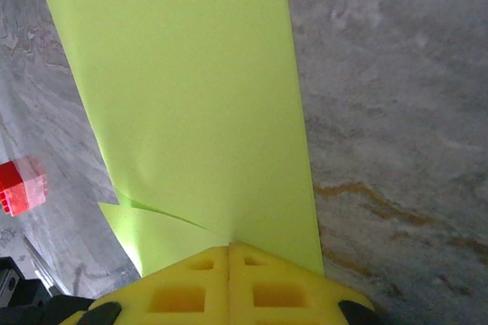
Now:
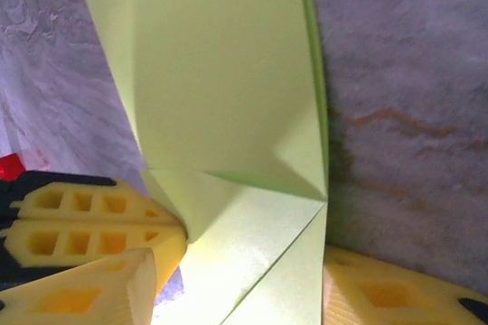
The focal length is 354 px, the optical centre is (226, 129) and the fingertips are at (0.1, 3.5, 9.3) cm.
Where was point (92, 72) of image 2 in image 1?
[69, 95]
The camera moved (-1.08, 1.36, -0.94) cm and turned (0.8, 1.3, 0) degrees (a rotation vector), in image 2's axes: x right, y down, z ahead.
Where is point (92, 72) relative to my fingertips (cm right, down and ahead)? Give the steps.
Match in image 1: (69, 95)
Lens distortion: small
Without the rotation = (69, 95) rotated by (-0.8, -1.3, 0) degrees = (59, 100)
Shift in x = 59 - 92 = -33 px
Pixels from centre = 59 - 226 = -167 px
Depth = (focal length * move right - pixels from centre * move ahead) / shift = (354 * (-1.08) - (-167) * (-0.94)) / (-33) = (-382.32 - 156.98) / (-33) = -539.3 / (-33) = 16.3 cm
Right of the camera = (x - centre x) * depth / focal length = (92 - 226) * 16.3 / 354 = -6.2 cm
Down from the camera = (y - centre y) * depth / focal length = (72 - 129) * 16.3 / 354 = -2.6 cm
From the fingertips = (right, down, depth) - fingertips = (-6.2, -2.6, 16.3) - (0.1, 3.5, 9.3) = (-6.3, -6.1, 7.0) cm
Between the fingers? no
